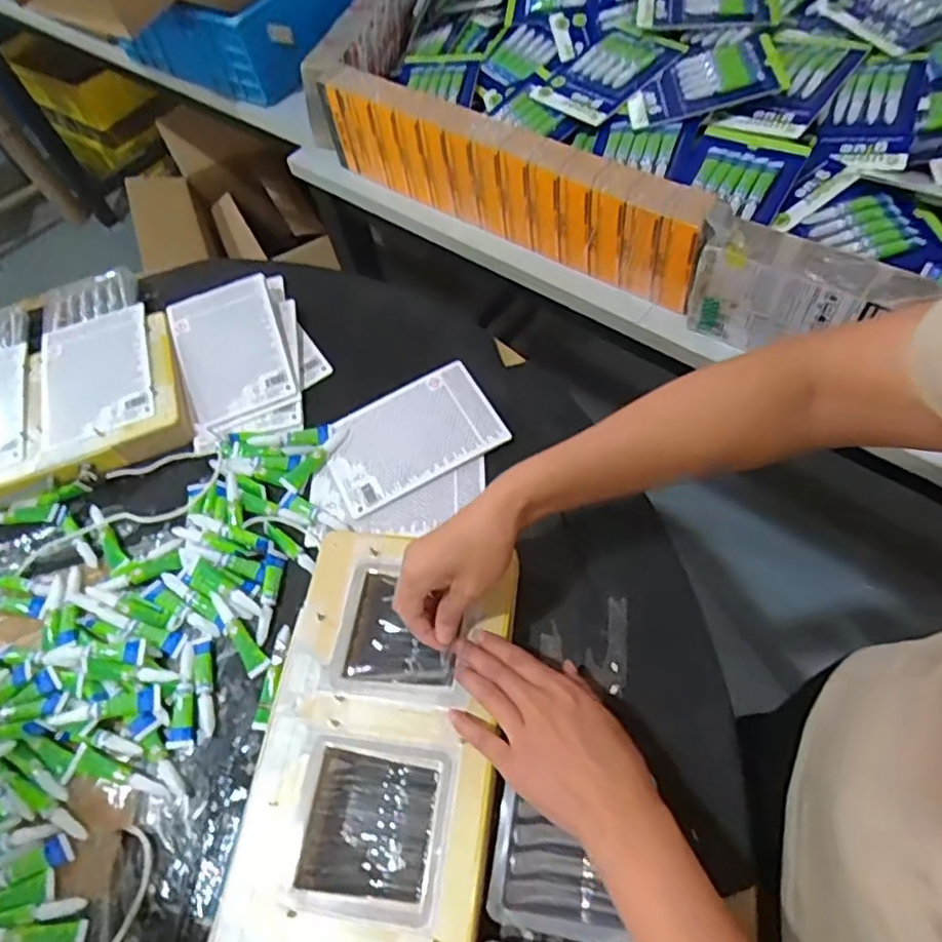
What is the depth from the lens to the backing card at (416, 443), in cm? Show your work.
Opposite edges: (325, 503), (498, 414)
True size across the line of sight ≈ 19.3 cm
Size in pixels = √((498 − 325)² + (503 − 414)²) = 195 px
Focal length ≈ 640 px
Distance = focal length × true size / size in pixels = 640 × 19.3 / 195 = 63.3 cm
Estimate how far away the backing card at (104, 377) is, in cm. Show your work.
Opposite edges: (141, 303), (48, 450)
True size across the line of sight ≈ 18.6 cm
Size in pixels = √((141 − 48)² + (450 − 303)²) = 174 px
Distance = focal length × true size / size in pixels = 640 × 18.6 / 174 = 68.4 cm
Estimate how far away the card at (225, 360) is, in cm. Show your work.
Opposite edges: (214, 288), (253, 413)
True size across the line of sight ≈ 14.2 cm
Size in pixels = √((253 − 214)² + (413 − 288)²) = 131 px
Distance = focal length × true size / size in pixels = 640 × 14.2 / 131 = 69.4 cm
